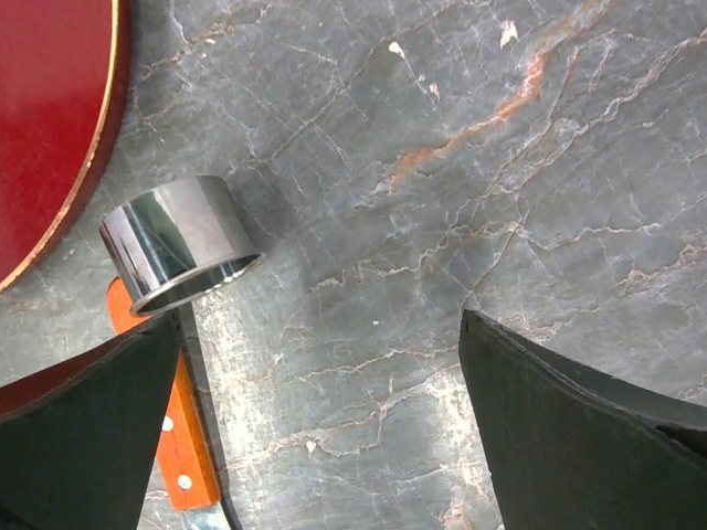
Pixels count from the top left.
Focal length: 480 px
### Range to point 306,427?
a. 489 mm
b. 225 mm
b

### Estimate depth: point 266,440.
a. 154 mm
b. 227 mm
b

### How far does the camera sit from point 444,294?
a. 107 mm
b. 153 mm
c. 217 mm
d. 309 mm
c

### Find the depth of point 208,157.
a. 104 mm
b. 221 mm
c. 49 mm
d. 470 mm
b

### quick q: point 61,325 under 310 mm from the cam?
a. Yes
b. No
a

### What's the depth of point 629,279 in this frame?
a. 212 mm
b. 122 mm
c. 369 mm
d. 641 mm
a

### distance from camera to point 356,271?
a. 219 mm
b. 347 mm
a

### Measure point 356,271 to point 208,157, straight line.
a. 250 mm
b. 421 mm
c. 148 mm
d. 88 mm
d

